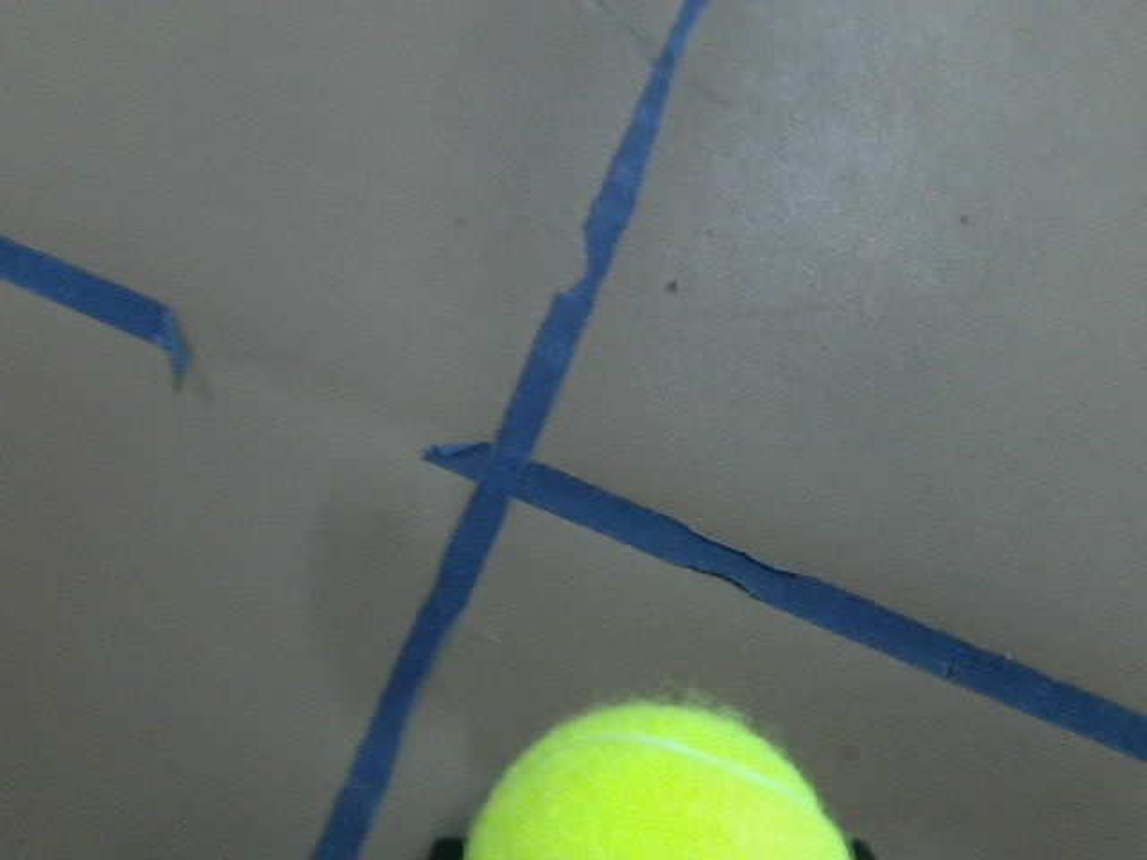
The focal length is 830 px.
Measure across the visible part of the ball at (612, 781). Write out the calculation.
Physical span ≈ 6.6 cm
Edge pixels: (500, 781), (807, 781)
Span in the image = 807 - 500 = 307 px
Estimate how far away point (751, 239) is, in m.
0.206
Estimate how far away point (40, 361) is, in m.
0.204
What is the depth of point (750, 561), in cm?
19.7
